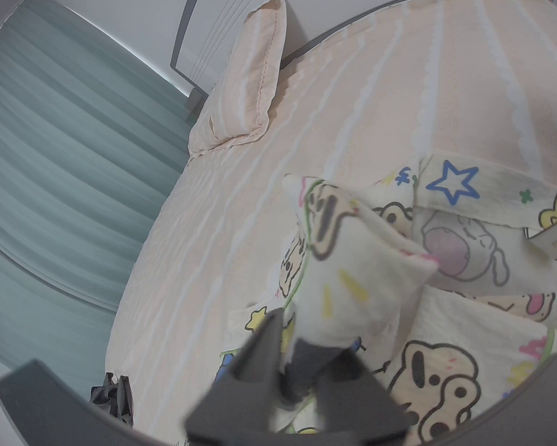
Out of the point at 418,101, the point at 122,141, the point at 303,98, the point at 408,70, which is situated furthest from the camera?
the point at 122,141

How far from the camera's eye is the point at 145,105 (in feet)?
3.470

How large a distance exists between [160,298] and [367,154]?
444 millimetres

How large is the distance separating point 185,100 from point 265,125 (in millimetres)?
1386

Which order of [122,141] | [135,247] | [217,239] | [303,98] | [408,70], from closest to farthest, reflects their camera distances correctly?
[408,70] < [217,239] < [303,98] < [122,141] < [135,247]

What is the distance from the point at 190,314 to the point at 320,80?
0.431m

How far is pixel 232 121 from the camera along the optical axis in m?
0.390

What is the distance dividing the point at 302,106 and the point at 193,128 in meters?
0.680

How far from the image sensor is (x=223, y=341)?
0.536ft

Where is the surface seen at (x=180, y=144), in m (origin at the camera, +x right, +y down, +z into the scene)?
(-0.778, -0.605, 1.305)

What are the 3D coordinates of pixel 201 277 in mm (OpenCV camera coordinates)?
(-108, 76, 249)

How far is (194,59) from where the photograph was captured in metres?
0.710

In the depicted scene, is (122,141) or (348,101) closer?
(348,101)

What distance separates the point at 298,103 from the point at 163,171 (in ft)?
4.359

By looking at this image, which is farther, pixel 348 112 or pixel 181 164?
pixel 181 164

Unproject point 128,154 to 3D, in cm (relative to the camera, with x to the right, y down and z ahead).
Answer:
(-106.9, -46.3, 107.0)

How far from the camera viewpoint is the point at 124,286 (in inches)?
47.72

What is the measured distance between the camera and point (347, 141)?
16.4 centimetres

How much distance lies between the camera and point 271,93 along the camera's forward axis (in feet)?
1.190

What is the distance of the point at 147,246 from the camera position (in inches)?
32.83

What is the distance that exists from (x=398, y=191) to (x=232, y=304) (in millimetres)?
171

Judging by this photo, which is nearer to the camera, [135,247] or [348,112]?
[348,112]

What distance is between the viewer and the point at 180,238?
16.05 inches
